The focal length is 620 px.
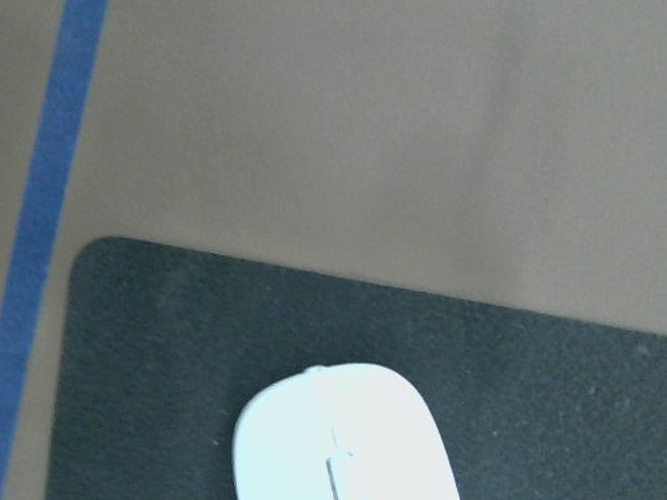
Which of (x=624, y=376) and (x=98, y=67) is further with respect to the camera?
(x=624, y=376)

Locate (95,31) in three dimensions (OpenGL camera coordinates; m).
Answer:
(-0.065, 0.060, -0.173)

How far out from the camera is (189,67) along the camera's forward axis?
0.579ft

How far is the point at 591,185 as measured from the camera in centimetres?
18.9

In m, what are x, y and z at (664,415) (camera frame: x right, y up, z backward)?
(0.107, -0.053, -0.198)

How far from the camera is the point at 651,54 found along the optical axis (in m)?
0.186

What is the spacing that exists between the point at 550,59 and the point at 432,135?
0.041 m

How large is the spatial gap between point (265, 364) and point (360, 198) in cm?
5.7

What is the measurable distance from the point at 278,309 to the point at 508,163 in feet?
0.266

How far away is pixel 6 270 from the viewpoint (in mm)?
178

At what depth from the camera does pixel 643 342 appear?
0.195m

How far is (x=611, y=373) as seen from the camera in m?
0.195

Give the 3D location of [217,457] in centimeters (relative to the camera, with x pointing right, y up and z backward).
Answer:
(-3.6, -6.4, -18.7)

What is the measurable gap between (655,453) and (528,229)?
0.087 metres

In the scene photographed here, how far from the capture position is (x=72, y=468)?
0.604 feet

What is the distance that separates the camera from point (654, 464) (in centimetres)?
19.9

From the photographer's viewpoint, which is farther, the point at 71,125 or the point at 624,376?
the point at 624,376

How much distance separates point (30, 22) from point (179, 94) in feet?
0.144

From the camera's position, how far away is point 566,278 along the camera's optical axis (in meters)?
0.191

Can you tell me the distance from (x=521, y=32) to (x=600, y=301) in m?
0.085
